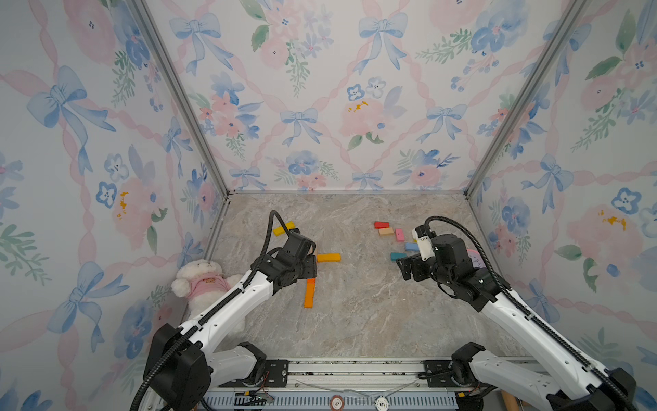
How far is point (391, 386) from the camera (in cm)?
74.4
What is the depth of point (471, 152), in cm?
109.3
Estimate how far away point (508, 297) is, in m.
0.498
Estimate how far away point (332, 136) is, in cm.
104.3
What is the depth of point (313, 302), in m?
0.887
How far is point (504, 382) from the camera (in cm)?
55.6
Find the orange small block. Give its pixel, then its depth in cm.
(309, 298), 89.6 cm
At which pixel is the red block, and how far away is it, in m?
(378, 224), 1.109 m
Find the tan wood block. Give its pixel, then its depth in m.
(383, 231), 1.071 m
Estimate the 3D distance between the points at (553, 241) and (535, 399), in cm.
50.4
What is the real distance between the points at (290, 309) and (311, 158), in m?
0.629
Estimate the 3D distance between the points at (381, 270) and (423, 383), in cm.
37.3
